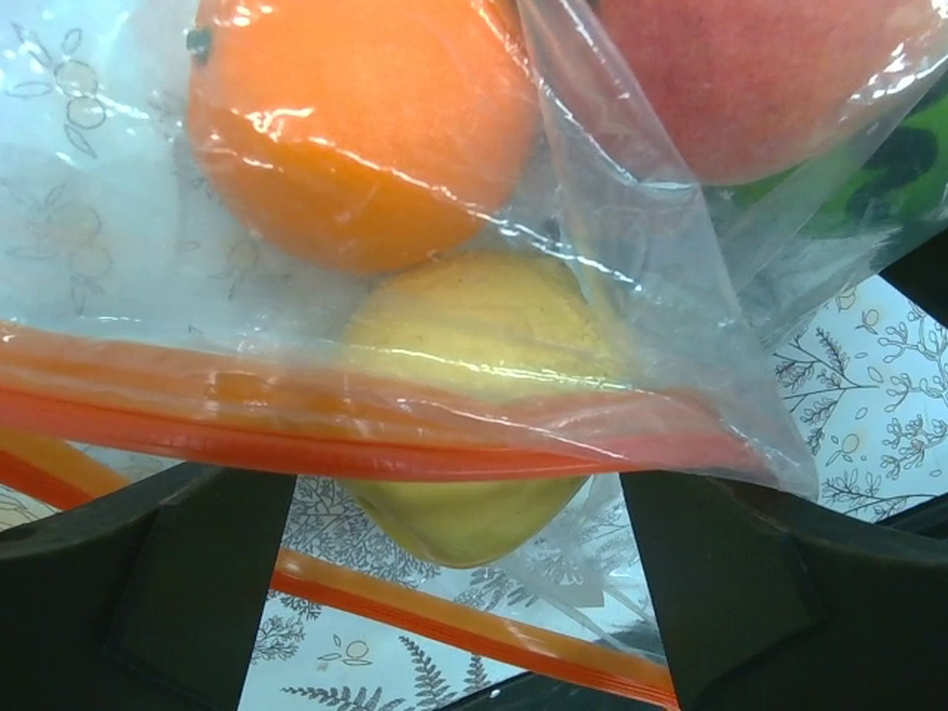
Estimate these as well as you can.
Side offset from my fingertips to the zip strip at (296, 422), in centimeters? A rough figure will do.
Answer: 3 cm left to line up with the zip strip at (296, 422).
